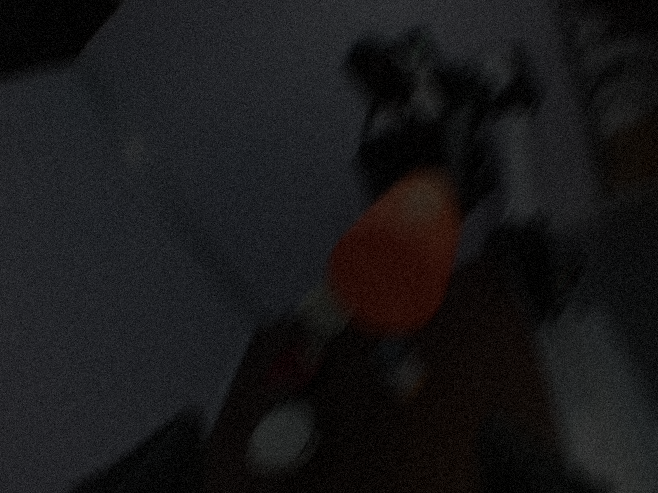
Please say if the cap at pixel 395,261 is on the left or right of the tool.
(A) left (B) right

B

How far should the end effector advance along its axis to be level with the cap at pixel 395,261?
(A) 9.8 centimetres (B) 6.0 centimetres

B

